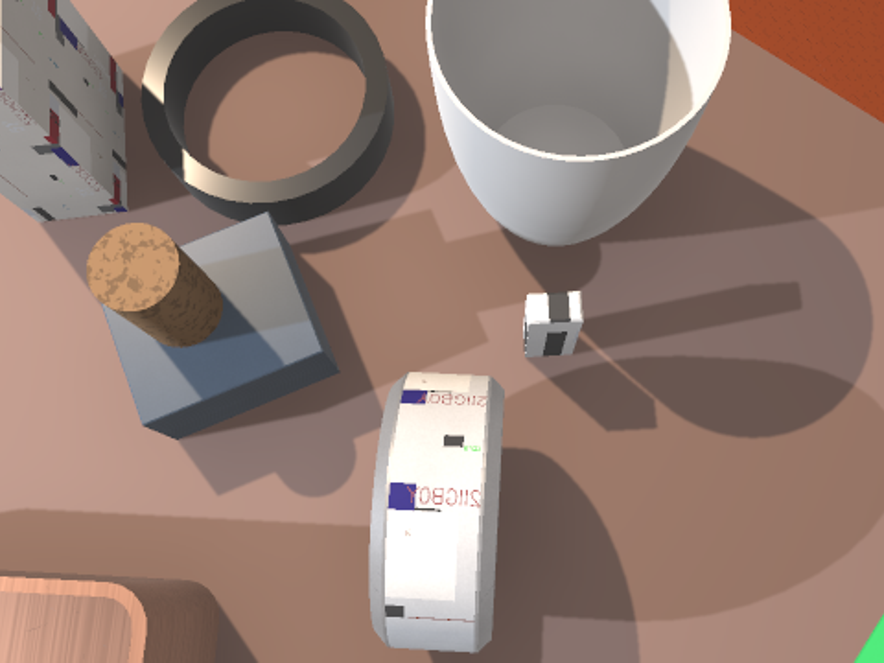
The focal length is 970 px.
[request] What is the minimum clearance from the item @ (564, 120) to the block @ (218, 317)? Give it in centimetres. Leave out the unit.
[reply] 6.7
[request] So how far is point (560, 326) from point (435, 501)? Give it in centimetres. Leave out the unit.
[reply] 8.2
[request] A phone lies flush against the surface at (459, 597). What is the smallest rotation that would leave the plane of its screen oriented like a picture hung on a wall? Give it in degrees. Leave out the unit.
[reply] 53
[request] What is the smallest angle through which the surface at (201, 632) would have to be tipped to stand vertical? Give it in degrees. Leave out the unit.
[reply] 0
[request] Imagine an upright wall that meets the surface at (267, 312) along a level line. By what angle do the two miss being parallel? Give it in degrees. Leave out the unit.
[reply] 90
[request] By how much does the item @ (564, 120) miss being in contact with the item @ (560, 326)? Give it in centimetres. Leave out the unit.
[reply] 2.2
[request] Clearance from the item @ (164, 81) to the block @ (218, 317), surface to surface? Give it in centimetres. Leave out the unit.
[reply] 0.8
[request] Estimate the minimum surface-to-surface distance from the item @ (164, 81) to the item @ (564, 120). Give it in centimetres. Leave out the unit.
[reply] 3.0
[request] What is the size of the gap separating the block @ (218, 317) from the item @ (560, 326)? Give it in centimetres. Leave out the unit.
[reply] 6.9
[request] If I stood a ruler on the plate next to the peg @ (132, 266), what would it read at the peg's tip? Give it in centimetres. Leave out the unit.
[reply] 4.7
